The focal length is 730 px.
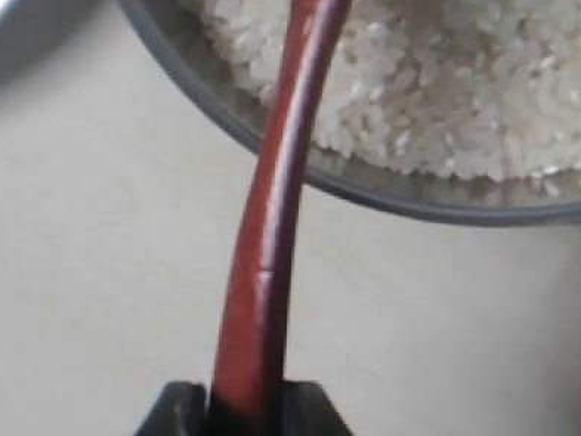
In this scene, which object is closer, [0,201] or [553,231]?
[553,231]

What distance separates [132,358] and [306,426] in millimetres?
128

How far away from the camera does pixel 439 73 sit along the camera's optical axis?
13.1 cm

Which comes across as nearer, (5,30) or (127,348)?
(5,30)

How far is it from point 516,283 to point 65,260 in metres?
0.125

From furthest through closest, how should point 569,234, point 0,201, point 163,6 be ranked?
point 0,201
point 569,234
point 163,6

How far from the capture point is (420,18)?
0.128 meters

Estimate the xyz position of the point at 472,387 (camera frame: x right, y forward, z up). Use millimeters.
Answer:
(49, 201, -46)

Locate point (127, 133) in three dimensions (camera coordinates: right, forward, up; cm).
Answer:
(-4.4, 19.6, 2.3)

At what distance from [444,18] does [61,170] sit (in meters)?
0.119

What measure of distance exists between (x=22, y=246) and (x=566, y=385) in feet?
0.512

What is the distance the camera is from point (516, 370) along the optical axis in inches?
7.80

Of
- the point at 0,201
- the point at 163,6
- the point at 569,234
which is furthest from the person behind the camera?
the point at 0,201

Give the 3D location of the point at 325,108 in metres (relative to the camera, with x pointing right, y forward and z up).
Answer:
(0.006, 0.134, 0.020)

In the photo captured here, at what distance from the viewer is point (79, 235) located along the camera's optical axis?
0.678ft

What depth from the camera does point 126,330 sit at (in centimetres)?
21.3

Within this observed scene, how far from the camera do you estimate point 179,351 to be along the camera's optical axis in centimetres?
21.2

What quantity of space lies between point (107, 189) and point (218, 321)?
0.049 metres

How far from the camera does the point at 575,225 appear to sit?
0.609 ft

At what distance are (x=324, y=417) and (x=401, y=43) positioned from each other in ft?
0.217

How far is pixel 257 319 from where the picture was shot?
0.103 m

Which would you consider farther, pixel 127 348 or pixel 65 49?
pixel 127 348

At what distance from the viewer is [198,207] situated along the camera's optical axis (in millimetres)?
199
